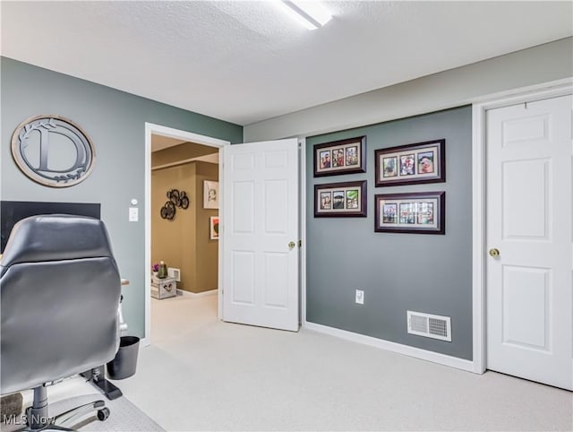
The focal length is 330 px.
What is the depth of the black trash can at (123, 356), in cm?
244.7
